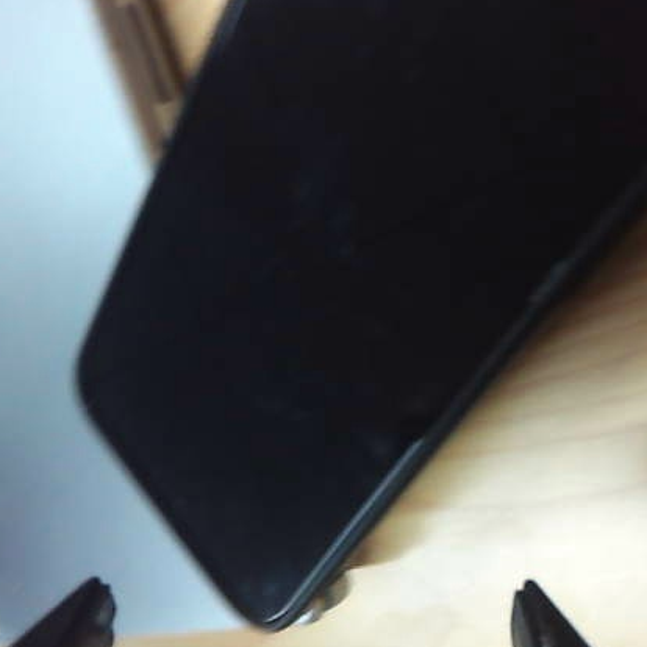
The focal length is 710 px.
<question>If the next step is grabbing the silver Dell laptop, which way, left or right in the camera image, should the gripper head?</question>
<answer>left</answer>
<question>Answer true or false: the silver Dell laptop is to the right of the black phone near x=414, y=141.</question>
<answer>false</answer>
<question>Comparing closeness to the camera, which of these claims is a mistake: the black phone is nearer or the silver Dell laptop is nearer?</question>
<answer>the silver Dell laptop is nearer</answer>
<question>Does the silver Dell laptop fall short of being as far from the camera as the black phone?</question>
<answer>no</answer>
